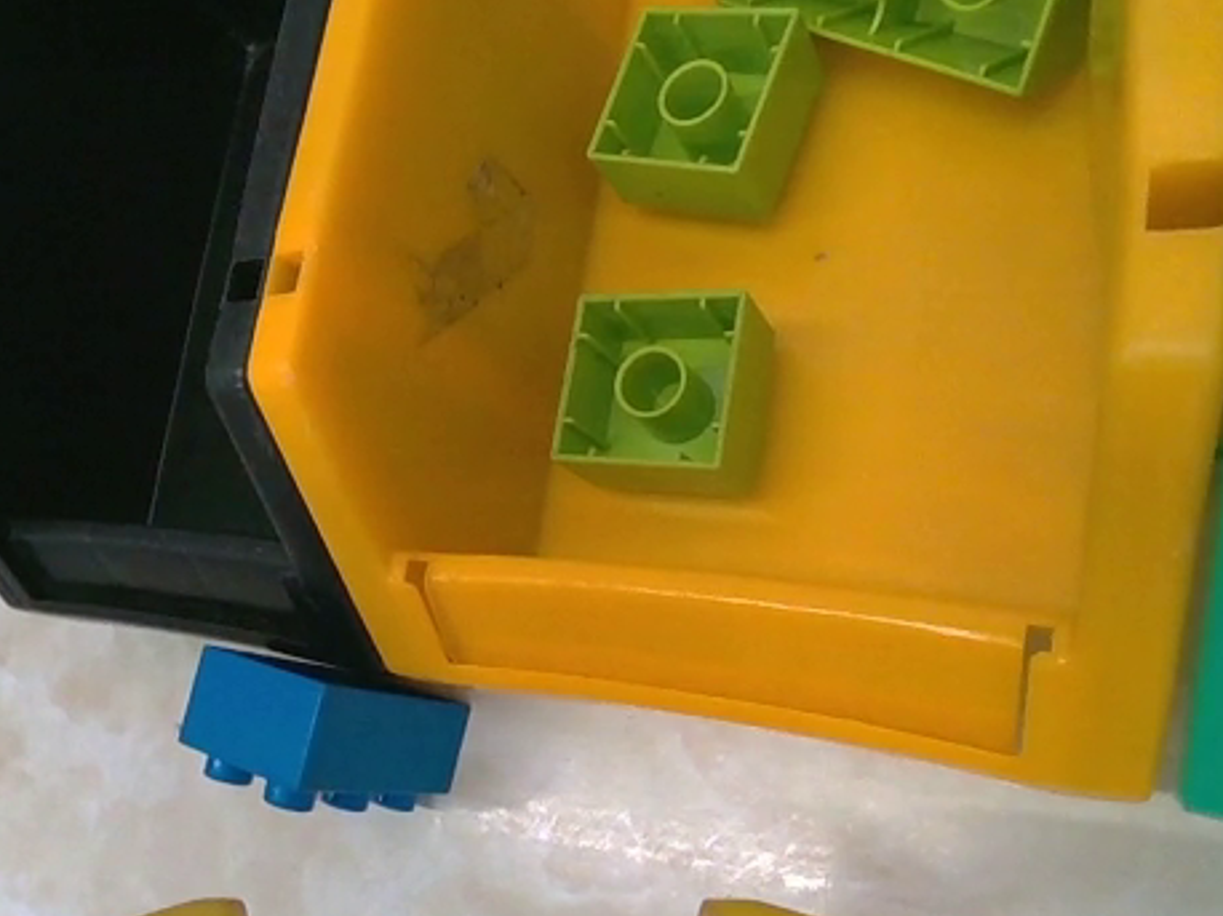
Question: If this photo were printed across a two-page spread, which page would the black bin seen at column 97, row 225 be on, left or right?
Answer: left

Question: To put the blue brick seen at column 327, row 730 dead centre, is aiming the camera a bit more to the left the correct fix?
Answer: yes

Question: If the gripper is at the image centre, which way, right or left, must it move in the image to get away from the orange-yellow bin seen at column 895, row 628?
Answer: left

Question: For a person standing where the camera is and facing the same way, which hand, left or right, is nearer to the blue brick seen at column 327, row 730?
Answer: left

